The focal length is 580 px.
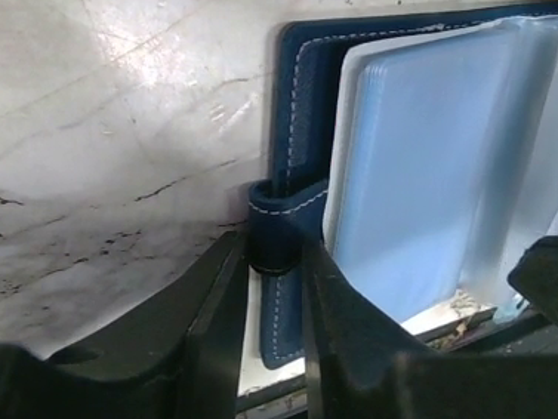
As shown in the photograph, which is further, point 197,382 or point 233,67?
point 233,67

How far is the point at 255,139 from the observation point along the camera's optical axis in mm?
140

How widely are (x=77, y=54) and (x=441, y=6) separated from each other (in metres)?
0.095

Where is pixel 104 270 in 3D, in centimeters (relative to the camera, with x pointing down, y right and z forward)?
(1.4, -4.0, 13.5)

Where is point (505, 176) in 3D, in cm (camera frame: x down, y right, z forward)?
(-1.1, 7.6, 19.1)

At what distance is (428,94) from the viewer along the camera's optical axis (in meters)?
0.151

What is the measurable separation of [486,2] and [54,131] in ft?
0.394

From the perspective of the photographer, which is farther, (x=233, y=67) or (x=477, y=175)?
(x=477, y=175)

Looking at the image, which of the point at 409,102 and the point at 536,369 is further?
the point at 409,102

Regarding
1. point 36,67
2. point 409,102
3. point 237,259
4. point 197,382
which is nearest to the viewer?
point 197,382

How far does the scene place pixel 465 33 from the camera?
0.154m

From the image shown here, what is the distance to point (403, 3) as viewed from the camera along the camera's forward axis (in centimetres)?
14.4

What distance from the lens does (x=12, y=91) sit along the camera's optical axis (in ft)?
0.348

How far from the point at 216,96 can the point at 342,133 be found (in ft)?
0.108

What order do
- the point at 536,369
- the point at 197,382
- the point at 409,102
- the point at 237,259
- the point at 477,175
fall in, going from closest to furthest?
the point at 536,369 < the point at 197,382 < the point at 237,259 < the point at 409,102 < the point at 477,175

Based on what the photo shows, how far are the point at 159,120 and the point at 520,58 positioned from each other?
0.363ft

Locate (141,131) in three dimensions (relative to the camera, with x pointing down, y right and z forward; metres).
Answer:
(-0.017, -0.029, 0.123)

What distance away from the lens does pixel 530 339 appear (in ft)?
0.955

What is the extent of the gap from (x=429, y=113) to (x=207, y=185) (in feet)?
0.209

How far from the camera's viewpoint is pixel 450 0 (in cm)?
15.2

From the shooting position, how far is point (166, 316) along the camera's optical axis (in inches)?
3.67

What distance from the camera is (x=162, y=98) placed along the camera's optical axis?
122 mm

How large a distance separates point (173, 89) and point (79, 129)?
2.1cm
